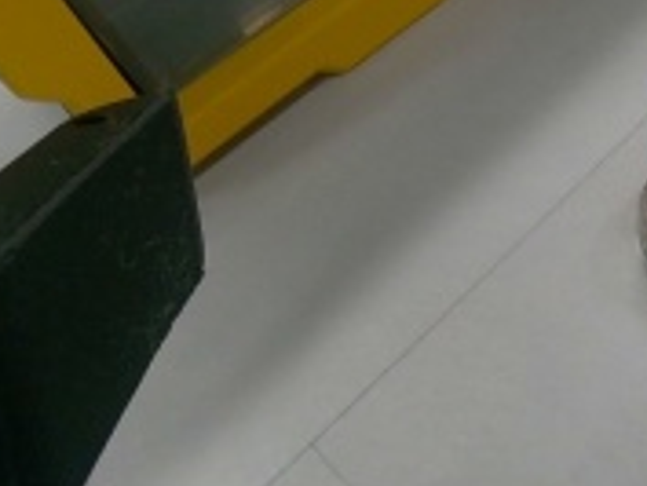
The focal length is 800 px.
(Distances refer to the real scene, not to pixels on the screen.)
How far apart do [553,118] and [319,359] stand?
9.8 cm

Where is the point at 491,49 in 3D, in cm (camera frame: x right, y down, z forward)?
(5.6, -6.5, 25.9)

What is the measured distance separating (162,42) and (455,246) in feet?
0.361

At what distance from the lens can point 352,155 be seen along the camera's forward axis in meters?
0.253

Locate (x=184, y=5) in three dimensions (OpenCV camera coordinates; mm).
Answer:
(-41, -72, 248)

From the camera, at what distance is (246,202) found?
10.18 inches

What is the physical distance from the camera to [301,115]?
274mm

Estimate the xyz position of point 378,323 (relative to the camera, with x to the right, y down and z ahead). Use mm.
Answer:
(15, 21, 212)

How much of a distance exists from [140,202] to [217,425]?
13.2cm

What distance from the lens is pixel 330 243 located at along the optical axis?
0.770ft

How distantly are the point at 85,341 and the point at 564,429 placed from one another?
4.91 inches

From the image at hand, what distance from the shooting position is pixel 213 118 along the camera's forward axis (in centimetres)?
26.0

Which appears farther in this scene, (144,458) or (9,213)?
(144,458)

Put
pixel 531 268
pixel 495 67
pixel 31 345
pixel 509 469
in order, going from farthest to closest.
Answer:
pixel 495 67 → pixel 531 268 → pixel 509 469 → pixel 31 345

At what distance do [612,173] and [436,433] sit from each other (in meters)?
0.086

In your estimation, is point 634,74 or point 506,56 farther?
point 506,56

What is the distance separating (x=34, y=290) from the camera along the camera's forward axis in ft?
0.247

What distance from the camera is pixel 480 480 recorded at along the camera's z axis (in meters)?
0.176

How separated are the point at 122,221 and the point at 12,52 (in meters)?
0.151

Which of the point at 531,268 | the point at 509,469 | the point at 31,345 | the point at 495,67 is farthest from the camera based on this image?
the point at 495,67

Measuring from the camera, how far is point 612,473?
6.49 inches

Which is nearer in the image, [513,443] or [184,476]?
[513,443]

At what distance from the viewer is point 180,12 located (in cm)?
24.9
